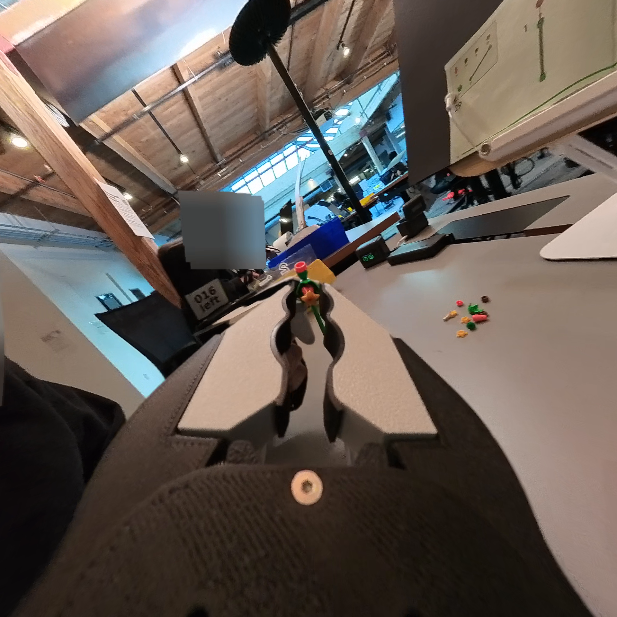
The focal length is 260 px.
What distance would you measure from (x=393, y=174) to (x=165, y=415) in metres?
3.438

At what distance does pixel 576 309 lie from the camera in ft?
0.686

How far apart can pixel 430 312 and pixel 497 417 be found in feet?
0.587

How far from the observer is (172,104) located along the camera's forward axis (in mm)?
3786

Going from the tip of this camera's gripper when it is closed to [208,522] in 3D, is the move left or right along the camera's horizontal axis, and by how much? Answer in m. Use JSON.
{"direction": "left", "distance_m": 0.018}

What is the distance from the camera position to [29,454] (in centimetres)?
25.7

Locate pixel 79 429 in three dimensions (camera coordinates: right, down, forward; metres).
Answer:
(-0.295, 0.156, 0.334)

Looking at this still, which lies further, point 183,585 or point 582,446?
point 582,446

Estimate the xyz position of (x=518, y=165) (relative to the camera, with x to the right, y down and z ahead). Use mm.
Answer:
(2636, -1786, 3244)

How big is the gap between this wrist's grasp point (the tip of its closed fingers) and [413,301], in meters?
0.286

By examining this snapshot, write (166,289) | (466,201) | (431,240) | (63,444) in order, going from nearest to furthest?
(63,444), (431,240), (166,289), (466,201)

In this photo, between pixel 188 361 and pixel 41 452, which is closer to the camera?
pixel 188 361

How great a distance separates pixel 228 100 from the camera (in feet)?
14.282

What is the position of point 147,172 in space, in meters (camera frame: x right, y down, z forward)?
(-2.715, -2.292, 4.369)

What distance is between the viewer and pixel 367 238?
897mm

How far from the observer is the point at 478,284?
0.325 m

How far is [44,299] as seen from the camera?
3363 mm

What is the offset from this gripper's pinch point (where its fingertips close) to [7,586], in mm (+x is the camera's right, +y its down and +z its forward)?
(-222, 219, 38)

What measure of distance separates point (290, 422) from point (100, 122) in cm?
442.0

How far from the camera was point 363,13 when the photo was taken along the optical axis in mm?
4502

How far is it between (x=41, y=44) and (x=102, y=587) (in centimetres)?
306.1

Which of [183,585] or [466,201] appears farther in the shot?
[466,201]

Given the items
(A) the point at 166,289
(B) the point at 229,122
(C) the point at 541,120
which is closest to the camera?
(C) the point at 541,120

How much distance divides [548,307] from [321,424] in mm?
239

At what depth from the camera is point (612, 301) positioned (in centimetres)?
19.6

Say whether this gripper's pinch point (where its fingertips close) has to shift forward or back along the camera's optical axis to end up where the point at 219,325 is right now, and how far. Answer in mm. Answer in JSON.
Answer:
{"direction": "forward", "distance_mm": 48}
